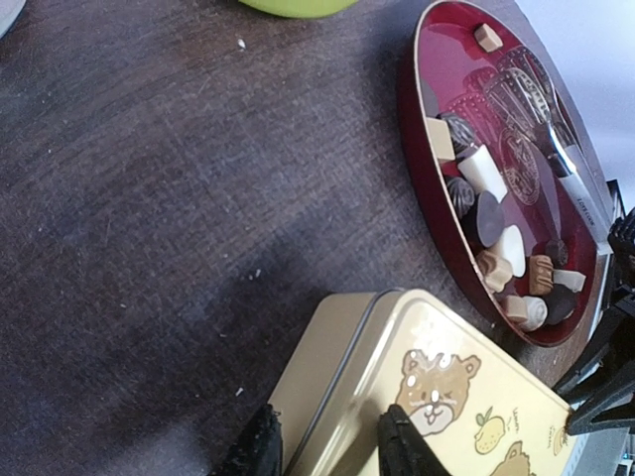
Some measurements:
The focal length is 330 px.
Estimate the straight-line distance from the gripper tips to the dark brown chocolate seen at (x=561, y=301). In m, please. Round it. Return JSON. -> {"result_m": 0.23}
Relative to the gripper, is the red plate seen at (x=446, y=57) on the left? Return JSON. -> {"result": false}
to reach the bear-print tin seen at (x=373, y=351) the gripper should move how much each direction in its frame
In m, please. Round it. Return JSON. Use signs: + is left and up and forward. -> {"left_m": -0.01, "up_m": 0.02, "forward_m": 0.01}
